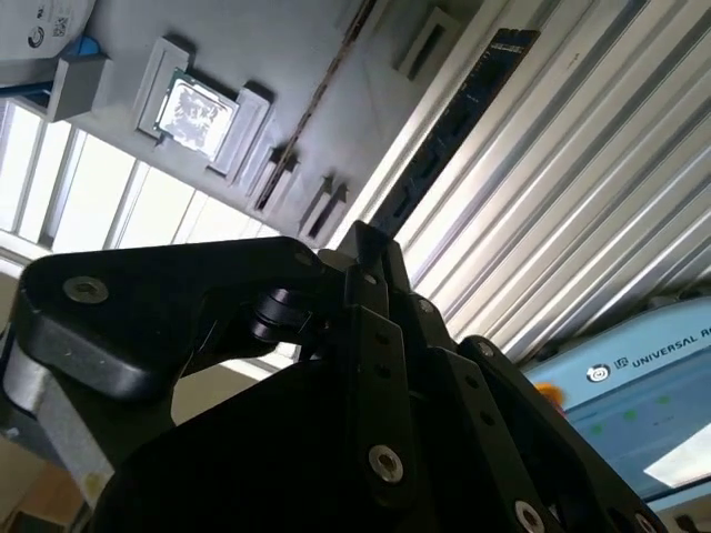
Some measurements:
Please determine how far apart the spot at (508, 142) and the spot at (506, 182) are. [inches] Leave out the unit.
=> 1.0
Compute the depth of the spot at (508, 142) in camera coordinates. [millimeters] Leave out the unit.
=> 271
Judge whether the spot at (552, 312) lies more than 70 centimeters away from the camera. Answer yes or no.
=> no
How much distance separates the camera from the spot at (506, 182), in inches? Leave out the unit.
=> 11.2
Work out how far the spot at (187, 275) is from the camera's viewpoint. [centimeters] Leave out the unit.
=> 8.6
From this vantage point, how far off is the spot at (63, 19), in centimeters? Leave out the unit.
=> 20.3
